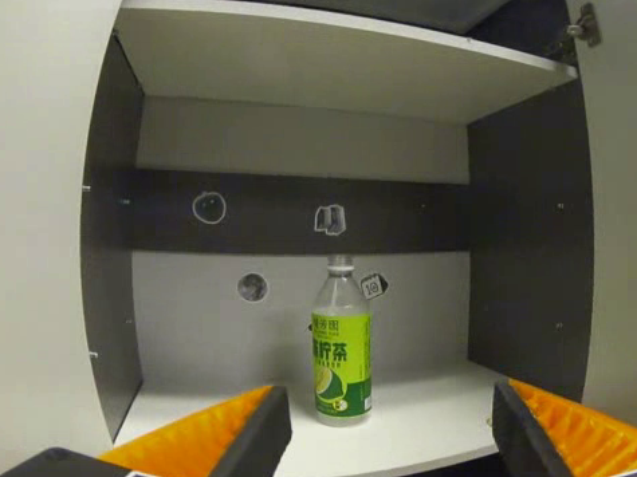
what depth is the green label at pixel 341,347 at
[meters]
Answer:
0.446 m
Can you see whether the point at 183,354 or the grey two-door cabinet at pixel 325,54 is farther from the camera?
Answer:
The point at 183,354
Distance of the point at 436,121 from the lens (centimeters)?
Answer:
63.1 cm
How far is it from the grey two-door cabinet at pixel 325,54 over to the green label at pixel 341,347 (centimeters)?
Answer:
35.2 cm
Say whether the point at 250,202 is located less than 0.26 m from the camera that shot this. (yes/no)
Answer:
No
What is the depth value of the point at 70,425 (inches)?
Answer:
9.1 in
